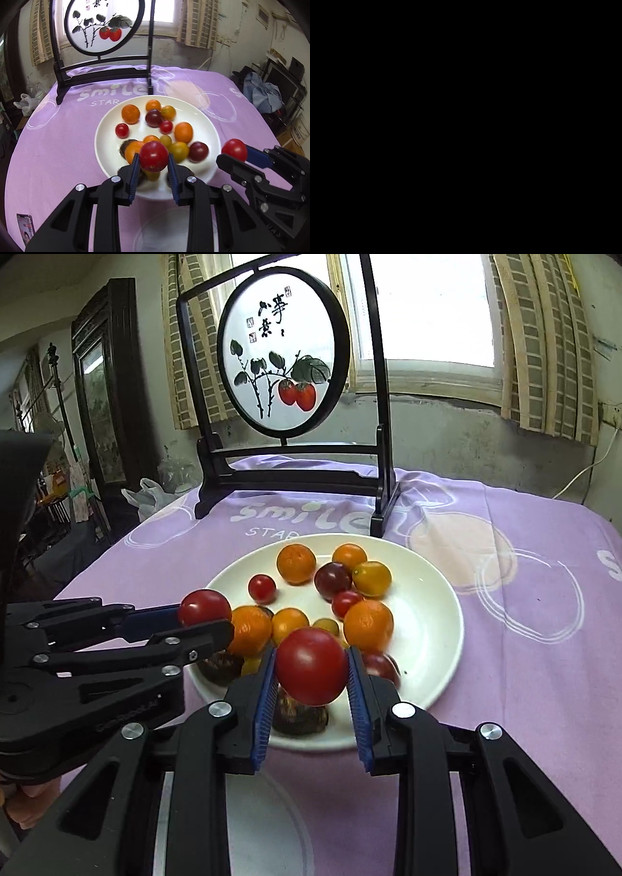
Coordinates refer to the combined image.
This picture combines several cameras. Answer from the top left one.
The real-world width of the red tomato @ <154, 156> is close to 2.8 centimetres.
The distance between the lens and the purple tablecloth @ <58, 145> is 21.9 centimetres.
